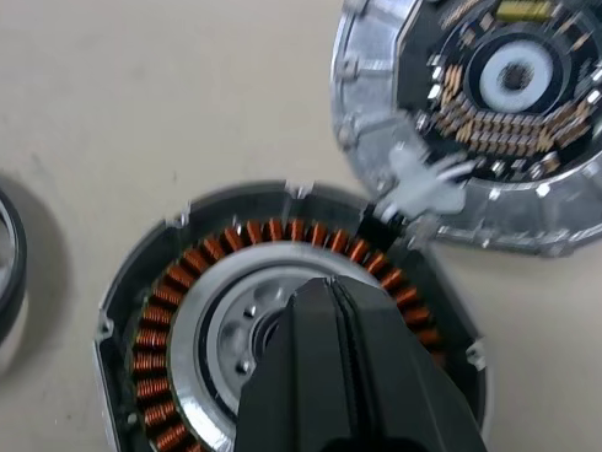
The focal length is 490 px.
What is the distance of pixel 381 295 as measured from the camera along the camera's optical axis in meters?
0.09

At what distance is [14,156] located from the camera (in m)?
0.16

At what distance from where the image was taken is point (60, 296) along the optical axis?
0.14 meters

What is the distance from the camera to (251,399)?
0.219ft

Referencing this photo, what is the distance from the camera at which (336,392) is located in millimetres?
64

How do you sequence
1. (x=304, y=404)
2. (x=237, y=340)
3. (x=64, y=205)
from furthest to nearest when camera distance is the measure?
(x=64, y=205), (x=237, y=340), (x=304, y=404)

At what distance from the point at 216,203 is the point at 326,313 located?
0.06m

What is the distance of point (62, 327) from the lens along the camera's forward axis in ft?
0.43

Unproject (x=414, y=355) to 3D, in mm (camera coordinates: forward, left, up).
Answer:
(71, -17, -19)

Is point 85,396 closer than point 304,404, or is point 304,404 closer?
point 304,404

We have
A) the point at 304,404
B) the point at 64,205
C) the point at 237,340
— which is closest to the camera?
the point at 304,404

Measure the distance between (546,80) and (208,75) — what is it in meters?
0.12

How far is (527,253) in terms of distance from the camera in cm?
13.5

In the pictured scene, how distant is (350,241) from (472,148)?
0.136ft

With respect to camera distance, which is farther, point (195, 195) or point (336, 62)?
point (195, 195)

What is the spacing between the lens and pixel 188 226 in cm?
12.9

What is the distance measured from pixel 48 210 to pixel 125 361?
66mm

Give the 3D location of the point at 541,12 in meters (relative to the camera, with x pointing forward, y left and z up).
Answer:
(0.122, -0.059, 0.052)

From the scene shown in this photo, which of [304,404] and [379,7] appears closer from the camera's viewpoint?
[304,404]

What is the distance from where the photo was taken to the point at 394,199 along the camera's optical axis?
138mm

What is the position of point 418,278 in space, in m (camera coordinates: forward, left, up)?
(0.136, -0.032, -0.015)

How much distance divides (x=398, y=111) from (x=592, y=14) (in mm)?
49
